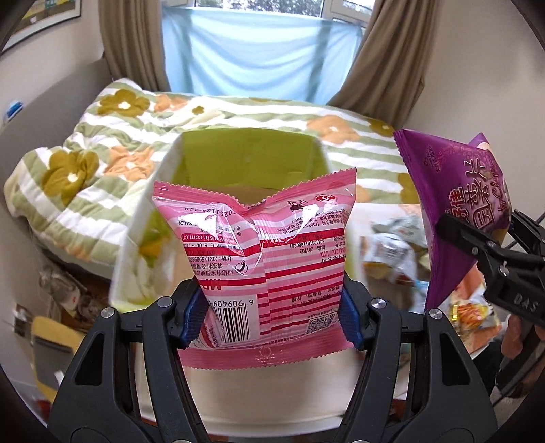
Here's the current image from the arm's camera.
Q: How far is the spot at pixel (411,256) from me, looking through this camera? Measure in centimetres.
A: 27.1 cm
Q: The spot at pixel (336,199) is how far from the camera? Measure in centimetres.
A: 9.6 cm
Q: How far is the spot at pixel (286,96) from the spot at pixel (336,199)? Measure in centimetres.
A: 152.8 cm
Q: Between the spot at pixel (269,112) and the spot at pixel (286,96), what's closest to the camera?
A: the spot at pixel (269,112)
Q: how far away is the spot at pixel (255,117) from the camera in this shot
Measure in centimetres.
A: 99.1 cm
